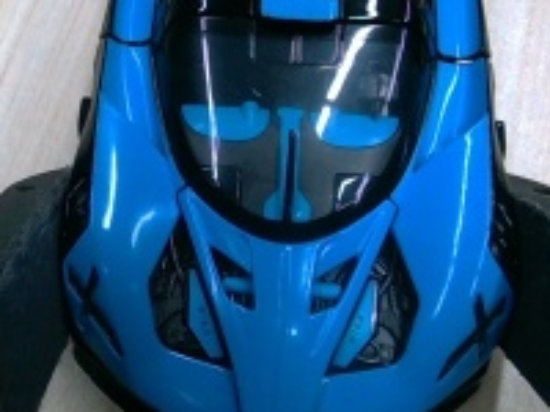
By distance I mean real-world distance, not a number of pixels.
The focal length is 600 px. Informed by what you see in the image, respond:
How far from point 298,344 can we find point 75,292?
0.031m

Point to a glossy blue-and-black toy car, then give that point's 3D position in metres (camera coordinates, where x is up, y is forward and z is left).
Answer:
(295, 113), at (0.012, 0.080, -0.003)

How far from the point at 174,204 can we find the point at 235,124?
13 millimetres

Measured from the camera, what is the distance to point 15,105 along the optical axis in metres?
0.117

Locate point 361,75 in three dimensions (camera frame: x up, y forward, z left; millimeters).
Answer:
(18, 81, -12)

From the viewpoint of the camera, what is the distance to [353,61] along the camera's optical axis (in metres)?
0.081

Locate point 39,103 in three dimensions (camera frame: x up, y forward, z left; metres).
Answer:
(0.021, 0.118, 0.048)

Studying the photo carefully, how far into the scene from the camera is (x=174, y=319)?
0.253 feet

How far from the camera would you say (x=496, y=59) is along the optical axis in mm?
125

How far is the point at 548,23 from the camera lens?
5.06 inches

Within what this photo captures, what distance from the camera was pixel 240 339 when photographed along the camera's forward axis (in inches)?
2.98

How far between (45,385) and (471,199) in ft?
0.199

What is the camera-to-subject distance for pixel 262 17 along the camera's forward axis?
0.267 feet

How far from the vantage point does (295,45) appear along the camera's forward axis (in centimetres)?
8.1

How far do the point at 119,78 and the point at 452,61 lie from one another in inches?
1.81
